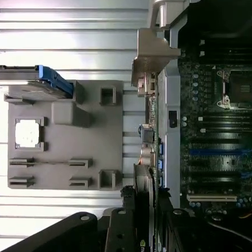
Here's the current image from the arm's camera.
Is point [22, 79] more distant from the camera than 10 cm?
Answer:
Yes.
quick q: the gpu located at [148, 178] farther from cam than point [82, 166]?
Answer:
No.
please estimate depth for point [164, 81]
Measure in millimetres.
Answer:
About 265 mm.
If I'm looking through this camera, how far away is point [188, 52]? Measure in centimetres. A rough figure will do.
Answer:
Looks like 40 cm.
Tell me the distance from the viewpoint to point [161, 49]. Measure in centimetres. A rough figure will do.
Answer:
12 cm or so.
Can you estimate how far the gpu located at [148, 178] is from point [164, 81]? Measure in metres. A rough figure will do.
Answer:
About 0.15 m.
